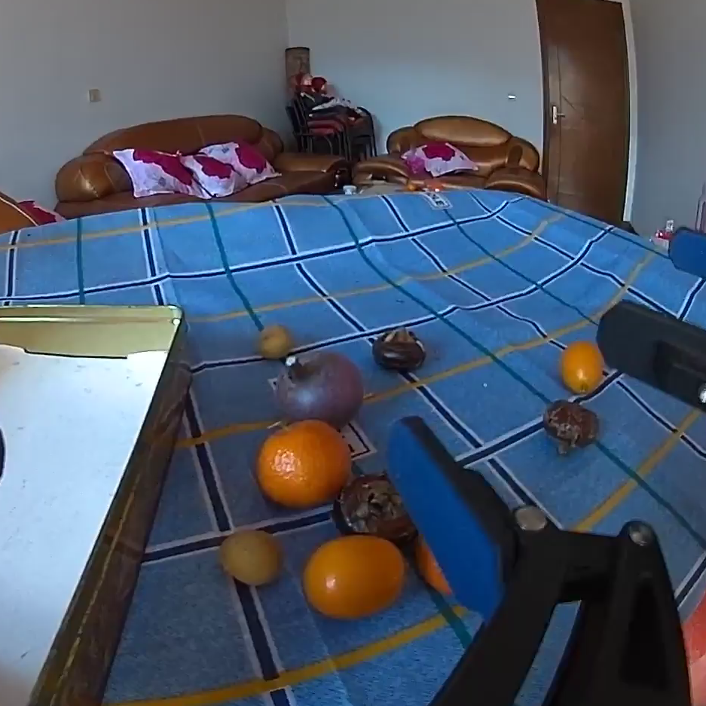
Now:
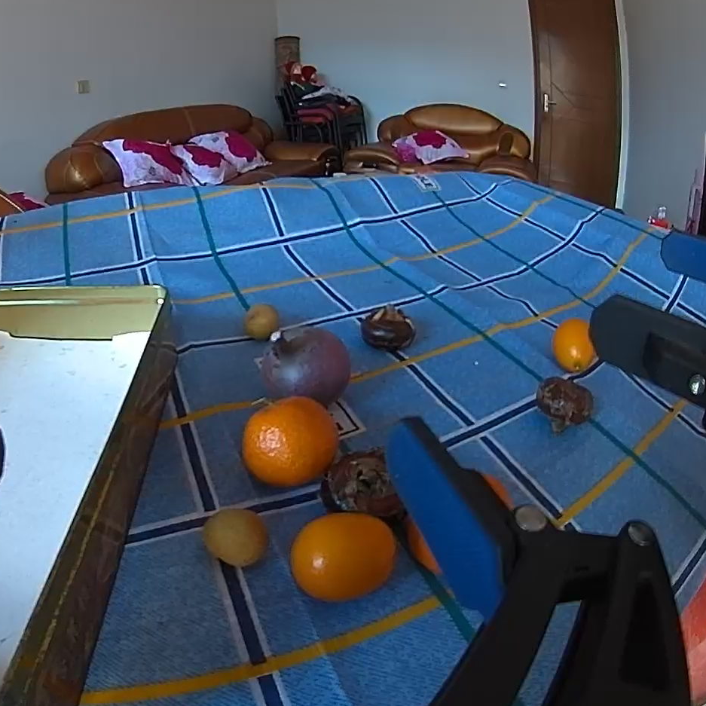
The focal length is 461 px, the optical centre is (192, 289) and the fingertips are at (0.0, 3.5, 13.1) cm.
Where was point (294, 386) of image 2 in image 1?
[308, 409]
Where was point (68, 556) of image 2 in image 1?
[92, 577]
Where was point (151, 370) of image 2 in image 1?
[168, 390]
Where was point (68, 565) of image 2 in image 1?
[91, 585]
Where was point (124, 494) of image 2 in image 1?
[142, 514]
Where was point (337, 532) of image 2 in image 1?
[349, 553]
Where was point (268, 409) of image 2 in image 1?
[283, 432]
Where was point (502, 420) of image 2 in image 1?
[510, 442]
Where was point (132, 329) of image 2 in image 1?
[148, 348]
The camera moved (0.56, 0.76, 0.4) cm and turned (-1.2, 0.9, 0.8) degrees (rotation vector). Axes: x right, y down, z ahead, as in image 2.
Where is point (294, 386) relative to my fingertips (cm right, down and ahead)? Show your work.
In image 1: (308, 409)
Lens distortion: too large to triangulate
Depth by eye ≈ 24.1 cm
Right of the camera ≈ 5.5 cm
Down from the camera ≈ 5.2 cm
Offset = (right, down, depth) - fingertips = (5.5, 5.2, 24.1) - (0.0, 3.5, 13.1) = (5.5, 1.7, 11.0) cm
If I closed now, would that point be between the fingertips? no
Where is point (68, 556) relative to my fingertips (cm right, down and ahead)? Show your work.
In image 1: (92, 577)
Lens distortion: large, but it mostly cancels out here
Corrected for the turn = (92, 577) rotated by (1.2, -0.9, -0.8) degrees = (90, 566)
Shift in x = 90 - 68 = 22 px
Pixels from centre = 90 - 192 = -102 px
Depth = (focal length · move right - pixels from centre · move ahead) / shift = (461 · 0.56 - (-102) · 0.4) / 22 = (258.16 - (-40.8)) / 22 = 298.96 / 22 = 13.6 cm
Right of the camera ≈ -4.3 cm
Down from the camera ≈ 9.2 cm
Offset = (right, down, depth) - fingertips = (-4.3, 9.2, 13.6) - (0.0, 3.5, 13.1) = (-4.3, 5.7, 0.5) cm
If I closed now, would that point be between the fingertips? no
